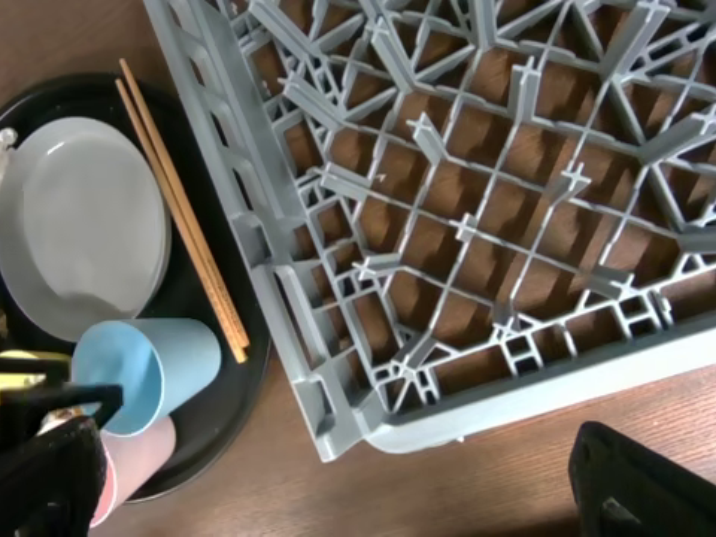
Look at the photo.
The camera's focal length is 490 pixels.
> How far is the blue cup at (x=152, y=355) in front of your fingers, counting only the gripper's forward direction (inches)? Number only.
7.2
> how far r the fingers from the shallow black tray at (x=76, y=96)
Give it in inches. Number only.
16.6
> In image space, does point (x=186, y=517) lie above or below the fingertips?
below
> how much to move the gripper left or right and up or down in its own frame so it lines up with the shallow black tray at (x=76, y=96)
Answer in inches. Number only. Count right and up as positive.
-8.6, 1.3
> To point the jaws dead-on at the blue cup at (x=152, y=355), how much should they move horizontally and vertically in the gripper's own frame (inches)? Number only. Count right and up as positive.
-4.5, -4.2
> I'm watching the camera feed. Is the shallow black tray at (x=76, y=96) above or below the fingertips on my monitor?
above
